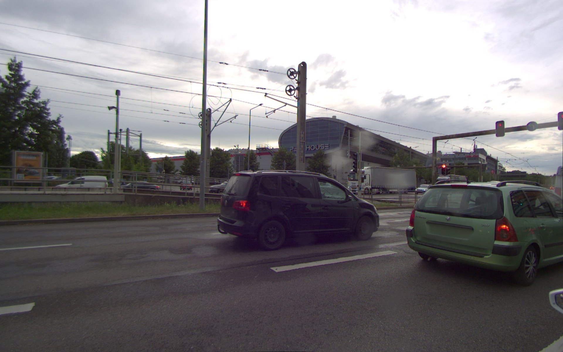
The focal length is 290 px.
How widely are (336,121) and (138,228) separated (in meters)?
68.3

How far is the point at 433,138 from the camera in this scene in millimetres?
24339

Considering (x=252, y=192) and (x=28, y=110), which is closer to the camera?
(x=252, y=192)

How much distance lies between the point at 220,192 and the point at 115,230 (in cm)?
368

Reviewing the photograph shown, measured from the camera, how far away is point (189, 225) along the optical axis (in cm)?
824

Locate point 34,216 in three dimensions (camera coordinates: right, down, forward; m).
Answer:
(-7.37, 1.10, 8.54)

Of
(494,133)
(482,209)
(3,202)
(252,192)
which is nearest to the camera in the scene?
(482,209)

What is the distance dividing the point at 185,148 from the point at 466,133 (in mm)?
68831

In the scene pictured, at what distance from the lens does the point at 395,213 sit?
44.2 feet

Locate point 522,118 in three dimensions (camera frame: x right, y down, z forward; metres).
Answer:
(15.68, -3.77, 18.98)

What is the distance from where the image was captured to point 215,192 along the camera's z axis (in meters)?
5.76

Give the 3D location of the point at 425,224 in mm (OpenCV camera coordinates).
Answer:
(2449, 776, 4981)

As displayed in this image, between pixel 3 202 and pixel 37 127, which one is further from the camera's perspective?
pixel 37 127

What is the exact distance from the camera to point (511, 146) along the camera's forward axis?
63.9ft

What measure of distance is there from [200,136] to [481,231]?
32.9ft

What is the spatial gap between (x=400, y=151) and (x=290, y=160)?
28.3 m

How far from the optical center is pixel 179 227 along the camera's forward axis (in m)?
8.06

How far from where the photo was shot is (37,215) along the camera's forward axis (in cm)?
867

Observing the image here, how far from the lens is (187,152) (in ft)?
256

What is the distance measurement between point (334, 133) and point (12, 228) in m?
69.2

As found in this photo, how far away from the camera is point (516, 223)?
4.14 metres

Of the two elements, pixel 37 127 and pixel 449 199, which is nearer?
pixel 449 199

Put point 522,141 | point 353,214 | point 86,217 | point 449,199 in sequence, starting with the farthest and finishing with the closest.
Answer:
point 522,141
point 86,217
point 353,214
point 449,199
